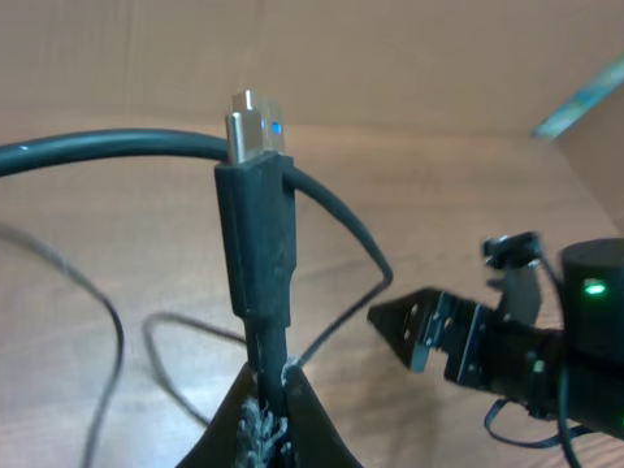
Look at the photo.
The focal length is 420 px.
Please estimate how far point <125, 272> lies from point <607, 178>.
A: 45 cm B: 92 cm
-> B
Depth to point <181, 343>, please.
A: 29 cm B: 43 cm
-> B
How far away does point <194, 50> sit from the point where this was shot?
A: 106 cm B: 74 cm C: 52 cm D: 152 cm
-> C
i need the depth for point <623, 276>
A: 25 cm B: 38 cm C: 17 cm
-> A
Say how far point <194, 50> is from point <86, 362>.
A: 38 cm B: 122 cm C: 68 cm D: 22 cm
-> A
